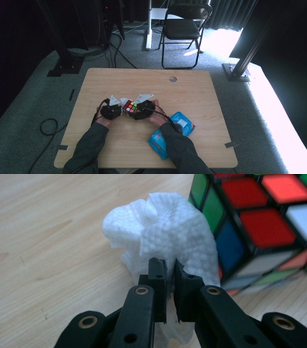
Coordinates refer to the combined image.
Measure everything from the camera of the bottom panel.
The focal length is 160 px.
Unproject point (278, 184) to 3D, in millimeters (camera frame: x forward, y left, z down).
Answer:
(90, -73, -44)

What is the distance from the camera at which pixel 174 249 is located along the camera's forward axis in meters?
0.088

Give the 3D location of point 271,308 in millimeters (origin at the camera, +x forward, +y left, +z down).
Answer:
(124, -95, 39)

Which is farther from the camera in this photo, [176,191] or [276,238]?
[176,191]

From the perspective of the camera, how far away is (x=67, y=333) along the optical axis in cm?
5.0

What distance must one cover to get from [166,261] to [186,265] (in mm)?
11

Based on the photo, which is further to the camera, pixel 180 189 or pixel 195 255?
pixel 180 189

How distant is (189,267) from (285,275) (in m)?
0.076

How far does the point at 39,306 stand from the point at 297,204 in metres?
0.195

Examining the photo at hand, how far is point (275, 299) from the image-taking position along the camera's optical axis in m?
0.128

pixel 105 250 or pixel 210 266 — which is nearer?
pixel 210 266

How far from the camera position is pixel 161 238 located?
3.40 inches

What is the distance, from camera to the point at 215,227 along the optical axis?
89 millimetres

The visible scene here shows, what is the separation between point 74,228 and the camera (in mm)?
175

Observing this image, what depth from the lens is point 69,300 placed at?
13.5 centimetres

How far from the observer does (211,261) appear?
0.087m

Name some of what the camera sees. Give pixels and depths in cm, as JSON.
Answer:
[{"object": "soft white wipe", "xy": [170, 235], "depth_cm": 8.5}]

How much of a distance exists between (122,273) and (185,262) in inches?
2.93
